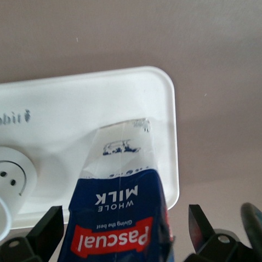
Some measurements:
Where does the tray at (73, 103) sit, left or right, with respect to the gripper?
left
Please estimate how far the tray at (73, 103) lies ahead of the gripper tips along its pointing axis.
4.5 in
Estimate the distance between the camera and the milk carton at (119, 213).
5.3 in
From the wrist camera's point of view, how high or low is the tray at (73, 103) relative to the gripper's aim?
up by 3.2 in
